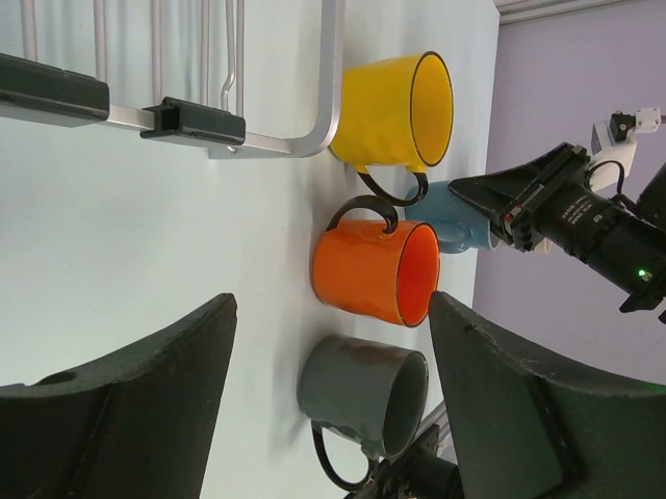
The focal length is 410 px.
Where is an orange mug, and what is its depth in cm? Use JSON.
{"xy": [376, 267], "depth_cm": 31.4}
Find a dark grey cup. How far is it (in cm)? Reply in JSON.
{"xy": [361, 389], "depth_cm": 32.0}
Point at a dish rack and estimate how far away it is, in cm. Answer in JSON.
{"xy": [40, 93], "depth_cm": 10.8}
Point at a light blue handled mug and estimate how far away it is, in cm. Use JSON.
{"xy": [461, 228], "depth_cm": 44.7}
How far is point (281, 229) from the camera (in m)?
0.316
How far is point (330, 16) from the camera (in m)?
0.191
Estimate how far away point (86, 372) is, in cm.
8.0
